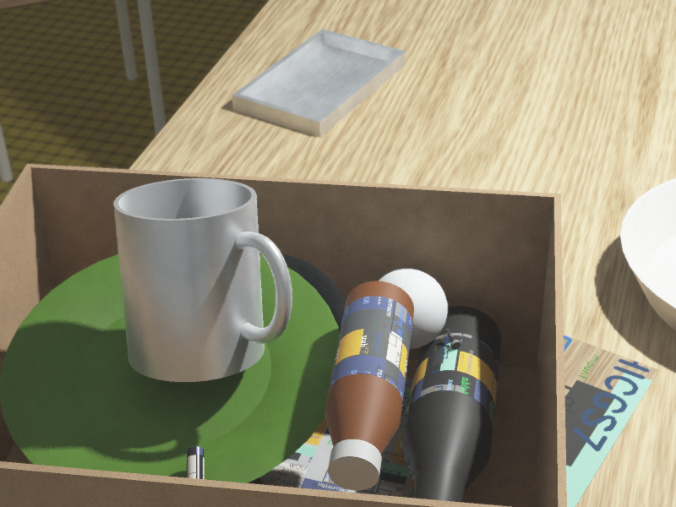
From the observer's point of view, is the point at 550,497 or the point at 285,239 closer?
the point at 550,497

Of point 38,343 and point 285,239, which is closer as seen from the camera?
point 38,343

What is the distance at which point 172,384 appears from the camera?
79.0cm

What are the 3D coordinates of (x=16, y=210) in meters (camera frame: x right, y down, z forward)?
(-0.237, -0.031, 0.876)

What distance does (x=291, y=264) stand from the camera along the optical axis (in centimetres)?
85.0

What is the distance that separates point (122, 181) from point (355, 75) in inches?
20.01

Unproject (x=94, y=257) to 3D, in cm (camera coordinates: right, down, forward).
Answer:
(-19.4, 0.3, 94.3)

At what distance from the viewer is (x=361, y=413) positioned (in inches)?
27.47

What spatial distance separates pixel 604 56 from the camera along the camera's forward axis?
137.4 centimetres

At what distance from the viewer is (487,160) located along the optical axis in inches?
47.38

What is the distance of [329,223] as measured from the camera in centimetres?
89.1

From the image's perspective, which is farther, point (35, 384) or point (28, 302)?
point (28, 302)

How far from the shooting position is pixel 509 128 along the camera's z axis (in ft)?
4.106

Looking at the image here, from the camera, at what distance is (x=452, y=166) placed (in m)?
1.198

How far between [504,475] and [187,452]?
25.8cm

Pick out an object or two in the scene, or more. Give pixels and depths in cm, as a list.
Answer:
- tray (318, 82): 133.5 cm
- bottle (367, 381): 71.1 cm

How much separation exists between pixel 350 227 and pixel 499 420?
18.7cm

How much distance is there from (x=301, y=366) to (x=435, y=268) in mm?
163
